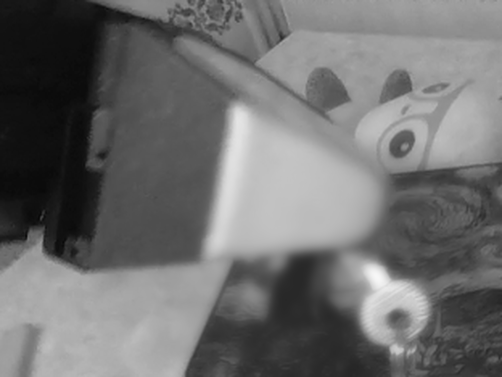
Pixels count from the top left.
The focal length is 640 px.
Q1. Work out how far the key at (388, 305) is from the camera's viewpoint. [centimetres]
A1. Roughly 14.0 centimeters from the viewpoint.

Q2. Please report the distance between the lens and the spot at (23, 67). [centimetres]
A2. It's 14.4 centimeters away.

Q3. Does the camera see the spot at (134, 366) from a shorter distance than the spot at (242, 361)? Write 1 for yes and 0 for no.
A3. 0

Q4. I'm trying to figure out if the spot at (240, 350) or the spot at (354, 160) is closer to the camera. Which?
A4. It's the spot at (354, 160).

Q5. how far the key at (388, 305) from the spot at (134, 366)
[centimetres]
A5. About 39.5 centimeters apart.

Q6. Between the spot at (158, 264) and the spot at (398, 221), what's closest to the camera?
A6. Looks like the spot at (158, 264).

